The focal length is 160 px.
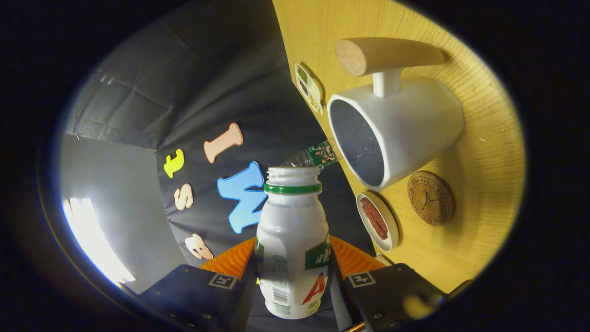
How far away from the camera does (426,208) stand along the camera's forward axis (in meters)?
0.162

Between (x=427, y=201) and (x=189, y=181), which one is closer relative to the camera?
(x=427, y=201)

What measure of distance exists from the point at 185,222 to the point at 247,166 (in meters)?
0.642

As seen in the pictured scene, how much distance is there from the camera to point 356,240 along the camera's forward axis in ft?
2.046

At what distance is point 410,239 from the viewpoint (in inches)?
9.30

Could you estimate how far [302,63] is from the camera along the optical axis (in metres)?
0.405

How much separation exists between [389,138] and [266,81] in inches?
35.28

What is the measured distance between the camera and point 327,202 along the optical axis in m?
0.682

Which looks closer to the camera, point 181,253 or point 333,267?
point 333,267

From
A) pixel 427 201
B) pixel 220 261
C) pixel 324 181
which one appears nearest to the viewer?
pixel 220 261

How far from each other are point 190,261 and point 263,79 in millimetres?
1481

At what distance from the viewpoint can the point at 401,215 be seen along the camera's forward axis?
263 mm

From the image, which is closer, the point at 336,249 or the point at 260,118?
the point at 336,249

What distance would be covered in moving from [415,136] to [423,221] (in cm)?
22.7

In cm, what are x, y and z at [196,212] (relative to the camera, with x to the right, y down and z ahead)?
(-59.5, 31.8, 79.6)

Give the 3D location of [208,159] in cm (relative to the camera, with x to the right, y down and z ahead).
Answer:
(-49.1, -4.8, 81.7)

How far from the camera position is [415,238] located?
214mm

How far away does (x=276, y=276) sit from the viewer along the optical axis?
8.7 cm

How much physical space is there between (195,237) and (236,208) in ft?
1.408

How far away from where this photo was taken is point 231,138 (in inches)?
31.58

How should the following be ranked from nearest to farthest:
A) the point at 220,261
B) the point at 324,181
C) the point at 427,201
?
the point at 220,261
the point at 427,201
the point at 324,181

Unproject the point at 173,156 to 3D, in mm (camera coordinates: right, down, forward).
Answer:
(-840, -83, 874)

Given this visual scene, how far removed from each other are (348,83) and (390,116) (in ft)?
0.803
